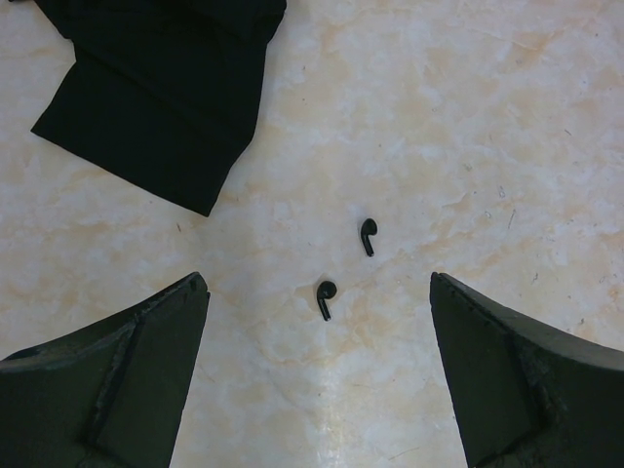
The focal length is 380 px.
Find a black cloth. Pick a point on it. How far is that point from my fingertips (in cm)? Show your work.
Where the fingertips would meet: at (319, 283), depth ≈ 14.9 cm
Black cloth: at (157, 102), depth ≈ 33.1 cm
Ahead = object depth - fingertip depth = 33.1 - 14.9 = 18.2 cm
Right of the fingertips ≈ -14.0 cm
Down from the fingertips ≈ -13.4 cm
Straight-line distance = √(ahead² + right² + down²) = √(18.2² + (-14.0)² + (-13.4)²) = 26.6 cm
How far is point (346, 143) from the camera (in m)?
0.349
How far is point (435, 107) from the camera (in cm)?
35.7
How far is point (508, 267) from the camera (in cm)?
33.5
